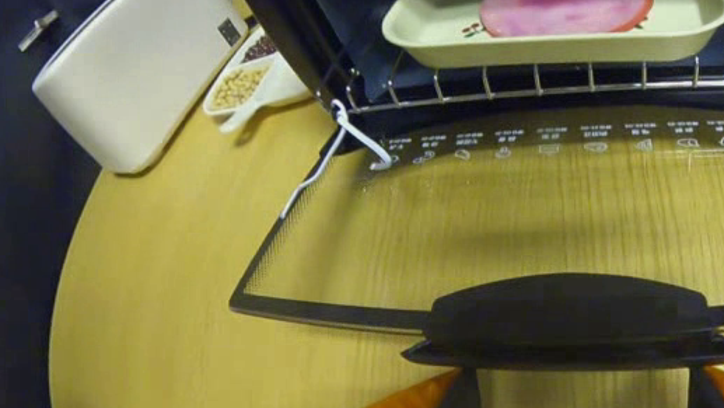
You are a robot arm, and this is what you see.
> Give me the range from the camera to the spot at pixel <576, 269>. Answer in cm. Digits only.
18
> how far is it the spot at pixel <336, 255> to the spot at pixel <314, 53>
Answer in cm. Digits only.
11
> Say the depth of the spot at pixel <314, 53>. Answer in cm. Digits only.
22
